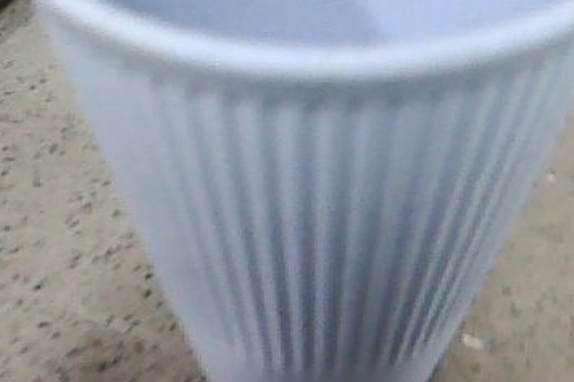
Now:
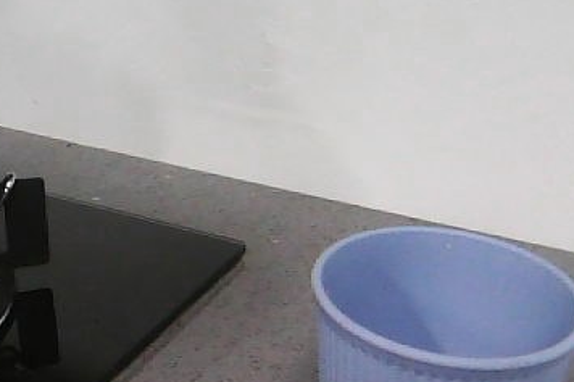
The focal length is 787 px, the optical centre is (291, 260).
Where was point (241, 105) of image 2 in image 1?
out of view
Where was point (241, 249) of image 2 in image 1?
out of view
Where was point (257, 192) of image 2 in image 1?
out of view
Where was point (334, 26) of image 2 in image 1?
out of view
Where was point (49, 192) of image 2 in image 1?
out of view
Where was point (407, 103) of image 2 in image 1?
out of view
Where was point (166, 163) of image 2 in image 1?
out of view
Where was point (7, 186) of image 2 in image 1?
out of view
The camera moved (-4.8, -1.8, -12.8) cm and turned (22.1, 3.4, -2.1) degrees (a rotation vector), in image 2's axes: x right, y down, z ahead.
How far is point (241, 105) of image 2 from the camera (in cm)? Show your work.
In image 1: out of view, so can't triangulate
Depth ≈ 56.3 cm
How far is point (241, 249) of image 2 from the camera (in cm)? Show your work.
In image 1: out of view, so can't triangulate
Depth ≈ 47.3 cm
